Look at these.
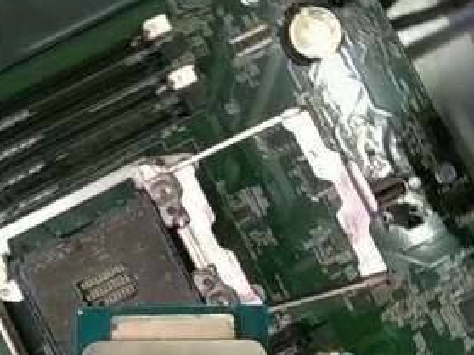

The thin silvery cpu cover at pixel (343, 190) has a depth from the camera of 265 mm.
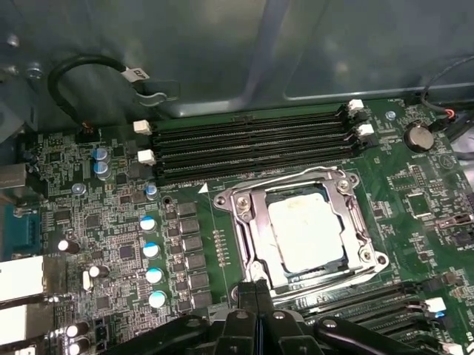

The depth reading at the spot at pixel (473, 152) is 249 mm.
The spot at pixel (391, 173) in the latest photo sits 212 mm from the camera.
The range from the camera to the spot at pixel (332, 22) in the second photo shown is 151 mm.
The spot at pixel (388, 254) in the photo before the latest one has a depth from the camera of 271 mm.
